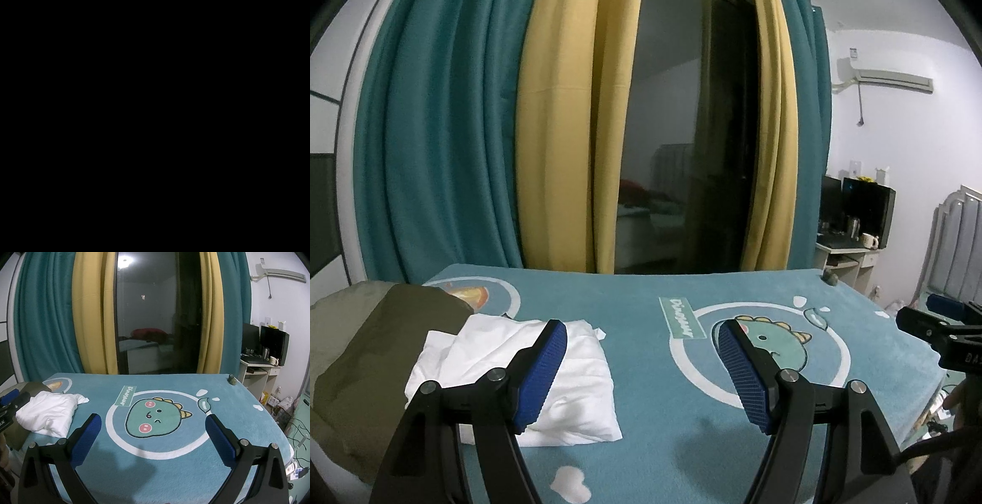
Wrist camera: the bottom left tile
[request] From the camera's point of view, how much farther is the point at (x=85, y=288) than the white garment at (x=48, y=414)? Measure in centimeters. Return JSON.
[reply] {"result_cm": 20.7}
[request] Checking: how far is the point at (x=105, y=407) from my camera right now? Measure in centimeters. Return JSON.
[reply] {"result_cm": 41.5}
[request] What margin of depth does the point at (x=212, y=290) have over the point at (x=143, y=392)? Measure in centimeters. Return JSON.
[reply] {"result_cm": 17.7}
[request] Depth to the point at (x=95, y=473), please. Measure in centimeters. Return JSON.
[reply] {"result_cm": 18.9}
